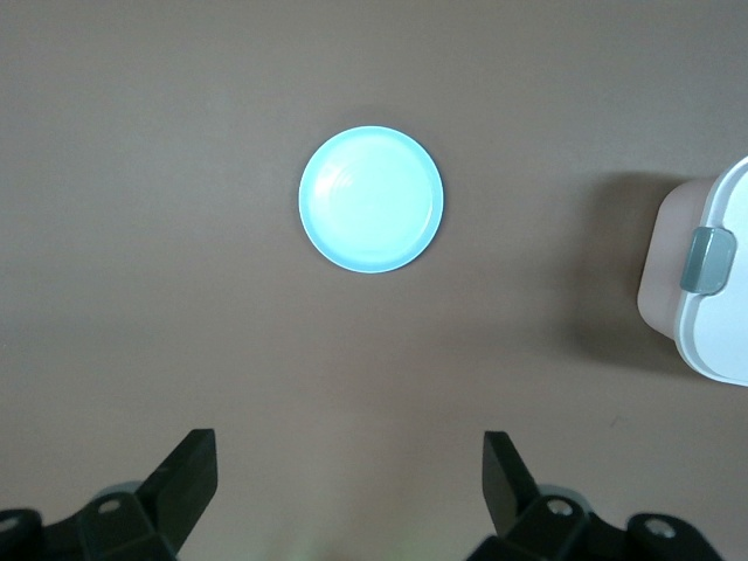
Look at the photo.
Please report the distance between the lens and the blue plate near [371, 199]. [centimetres] Leave out the unit.
59.2
For a two-finger grasp, how wide is the blue plate near [371, 199]? [centimetres] Leave out the unit.
18.7
